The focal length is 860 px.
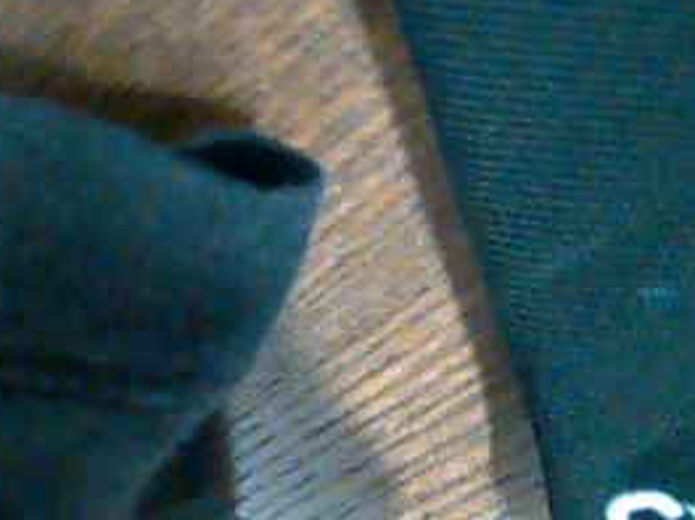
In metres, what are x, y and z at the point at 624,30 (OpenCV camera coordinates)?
(0.022, -0.018, 0.072)

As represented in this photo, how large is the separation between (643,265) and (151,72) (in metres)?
0.048

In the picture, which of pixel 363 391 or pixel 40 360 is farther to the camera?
pixel 363 391

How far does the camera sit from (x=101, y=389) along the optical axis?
0.074m

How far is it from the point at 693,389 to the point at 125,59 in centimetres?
6.1

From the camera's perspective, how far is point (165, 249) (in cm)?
7.1

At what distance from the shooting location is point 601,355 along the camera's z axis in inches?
3.32

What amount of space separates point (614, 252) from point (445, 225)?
1.5 cm

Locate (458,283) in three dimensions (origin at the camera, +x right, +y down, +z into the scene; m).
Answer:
(0.010, 0.002, 0.088)

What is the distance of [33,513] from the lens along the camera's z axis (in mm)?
74

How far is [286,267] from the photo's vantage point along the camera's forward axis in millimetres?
78

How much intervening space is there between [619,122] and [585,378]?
2.5 centimetres

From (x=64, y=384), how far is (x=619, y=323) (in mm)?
50

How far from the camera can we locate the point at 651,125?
0.076m

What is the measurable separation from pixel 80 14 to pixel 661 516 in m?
0.074

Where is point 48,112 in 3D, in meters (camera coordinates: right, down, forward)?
(-0.024, -0.012, 0.067)

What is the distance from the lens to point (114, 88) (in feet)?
0.260

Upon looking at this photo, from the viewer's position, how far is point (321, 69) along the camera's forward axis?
7.8cm

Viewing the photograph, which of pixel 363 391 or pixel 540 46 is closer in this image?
pixel 540 46

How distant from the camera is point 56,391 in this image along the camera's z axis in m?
0.072
